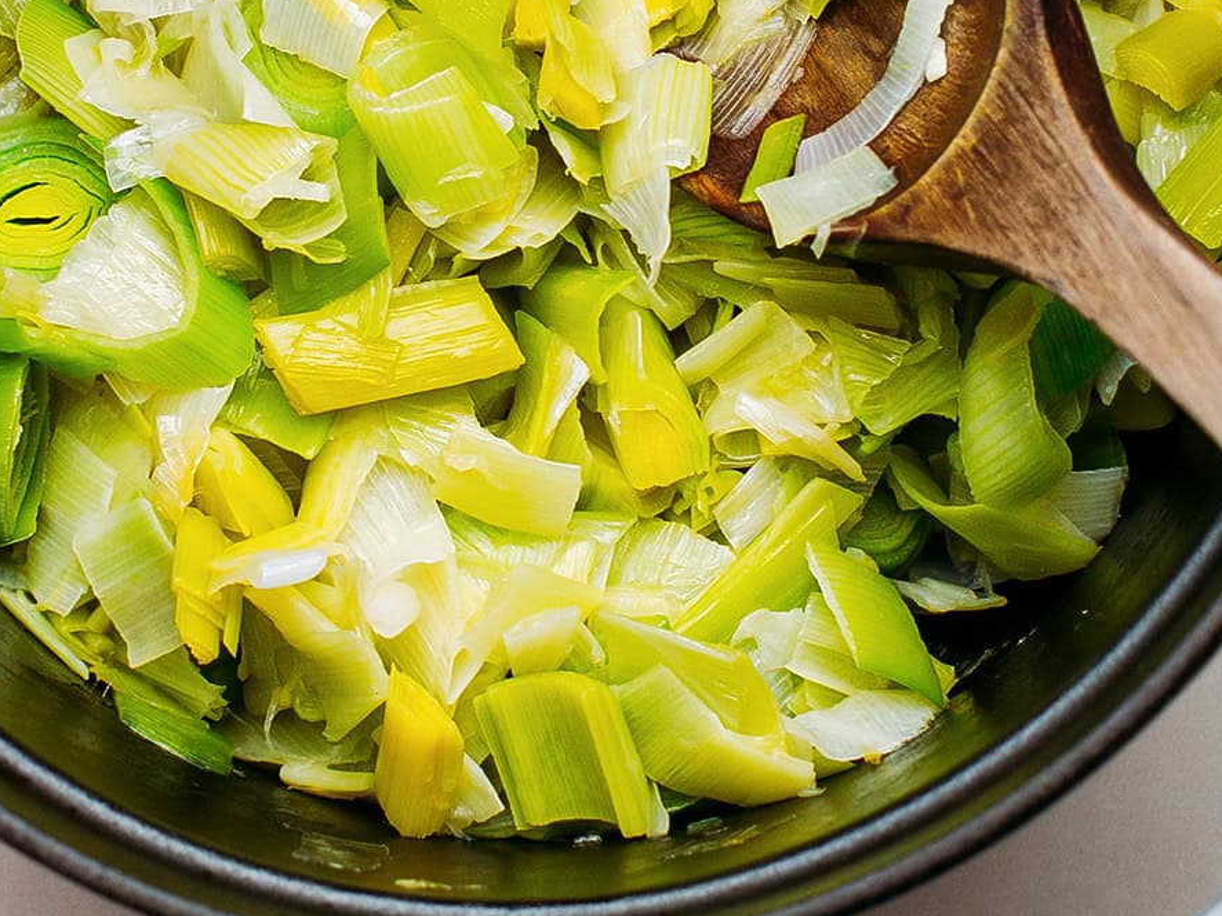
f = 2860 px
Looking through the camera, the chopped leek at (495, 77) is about 420 millimeters away.
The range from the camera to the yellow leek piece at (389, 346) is 417 millimeters.
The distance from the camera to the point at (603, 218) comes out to 428 millimeters.
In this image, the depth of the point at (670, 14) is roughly 425 millimeters.
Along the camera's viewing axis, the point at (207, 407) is 419 millimeters out.
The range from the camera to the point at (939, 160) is 393 millimeters.
